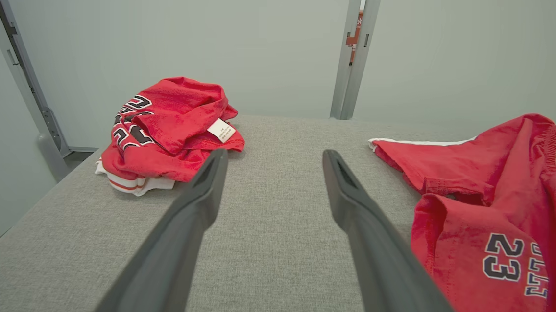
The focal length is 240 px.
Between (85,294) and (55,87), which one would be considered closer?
(85,294)

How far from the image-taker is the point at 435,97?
75.5cm

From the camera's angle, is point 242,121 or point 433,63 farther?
point 433,63

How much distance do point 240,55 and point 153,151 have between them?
503mm

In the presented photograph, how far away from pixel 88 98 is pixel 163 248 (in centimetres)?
90.5

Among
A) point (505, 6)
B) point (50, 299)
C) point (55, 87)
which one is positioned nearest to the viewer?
point (50, 299)

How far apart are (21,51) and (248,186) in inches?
35.16

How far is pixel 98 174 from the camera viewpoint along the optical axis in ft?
1.00

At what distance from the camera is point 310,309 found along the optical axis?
187 mm

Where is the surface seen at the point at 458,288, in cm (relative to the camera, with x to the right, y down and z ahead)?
(14.2, 10.4, 19.2)

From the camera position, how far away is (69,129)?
2.559 ft

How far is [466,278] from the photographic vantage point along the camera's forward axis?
194 mm

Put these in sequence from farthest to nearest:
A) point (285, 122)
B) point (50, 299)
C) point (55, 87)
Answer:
point (55, 87)
point (285, 122)
point (50, 299)

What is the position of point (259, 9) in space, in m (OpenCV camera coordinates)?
(-0.048, -0.391, 0.611)

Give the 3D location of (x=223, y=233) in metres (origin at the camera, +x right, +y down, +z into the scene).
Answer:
(-0.054, 0.075, 0.233)

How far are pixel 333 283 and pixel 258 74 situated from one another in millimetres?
621

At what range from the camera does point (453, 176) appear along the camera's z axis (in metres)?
0.26

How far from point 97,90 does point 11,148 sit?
29.1 cm

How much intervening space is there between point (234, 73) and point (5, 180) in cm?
61.9

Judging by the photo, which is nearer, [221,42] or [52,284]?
[52,284]

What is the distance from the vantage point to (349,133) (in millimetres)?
416

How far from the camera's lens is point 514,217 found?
21.8cm

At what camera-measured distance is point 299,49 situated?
670mm
